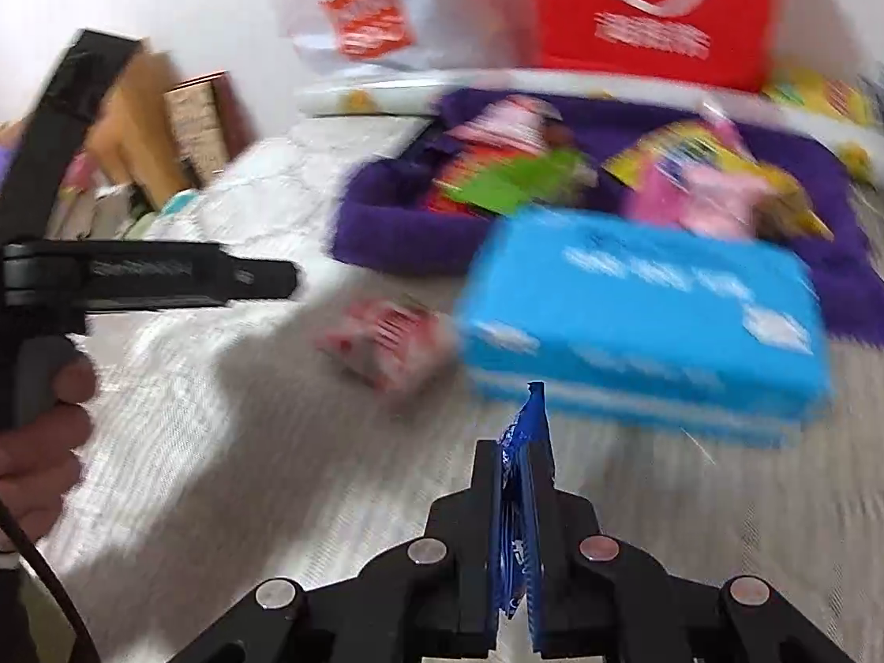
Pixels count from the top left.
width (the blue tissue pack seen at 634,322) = 9.3 centimeters.
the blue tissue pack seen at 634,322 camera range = 18.9 centimeters.
